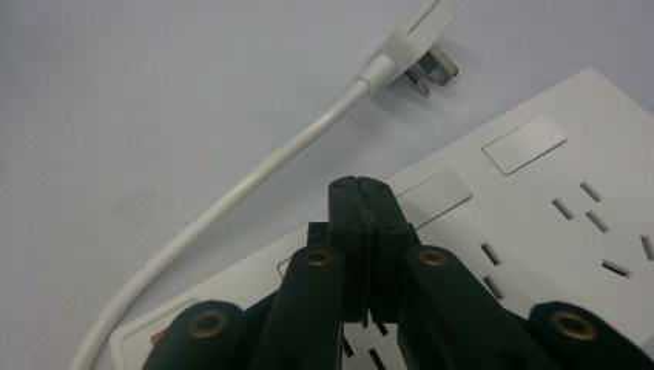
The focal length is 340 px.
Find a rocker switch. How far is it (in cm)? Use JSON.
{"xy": [431, 198], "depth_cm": 12.2}
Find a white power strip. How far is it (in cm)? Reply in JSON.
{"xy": [586, 154], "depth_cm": 12.3}
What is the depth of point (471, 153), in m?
0.127
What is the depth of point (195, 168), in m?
0.166
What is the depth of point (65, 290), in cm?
14.8
